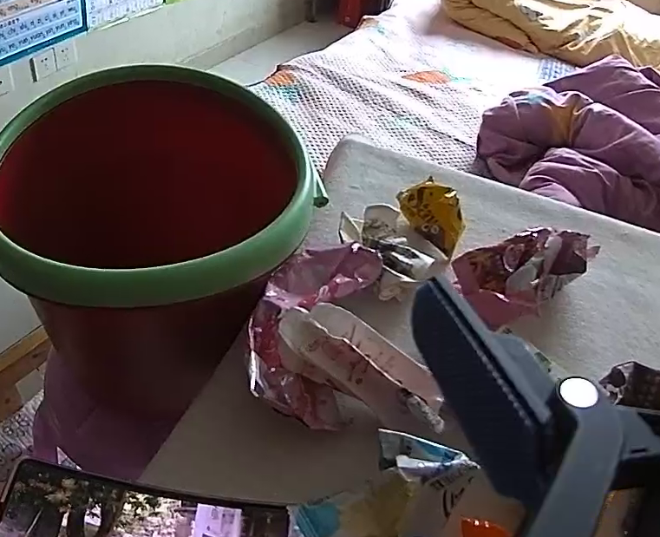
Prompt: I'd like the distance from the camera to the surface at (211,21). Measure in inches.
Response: about 77.8 inches

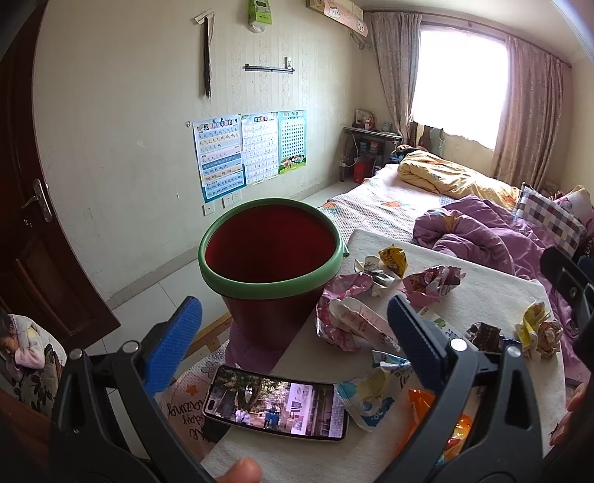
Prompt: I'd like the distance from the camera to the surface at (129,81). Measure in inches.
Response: about 28.6 inches

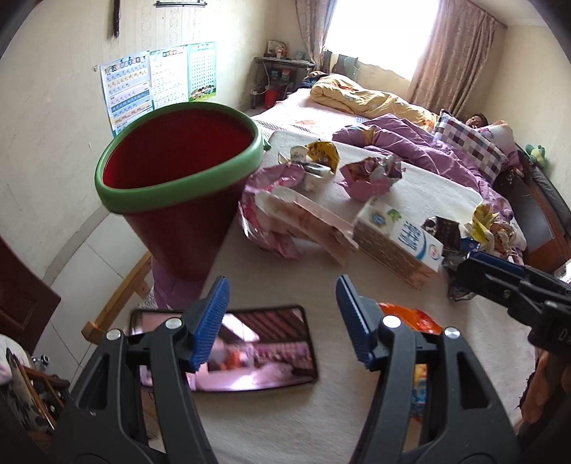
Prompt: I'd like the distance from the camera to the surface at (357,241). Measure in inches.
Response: about 8.8 inches

